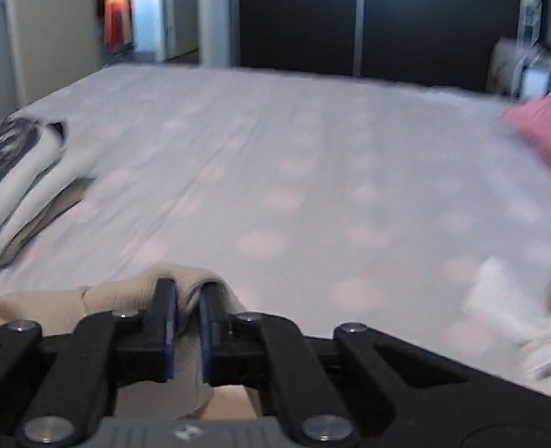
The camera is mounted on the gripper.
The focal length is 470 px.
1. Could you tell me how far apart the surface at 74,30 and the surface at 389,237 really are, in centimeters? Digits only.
239.2
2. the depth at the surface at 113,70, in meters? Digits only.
1.669
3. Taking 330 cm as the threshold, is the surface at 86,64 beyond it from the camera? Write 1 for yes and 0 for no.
0
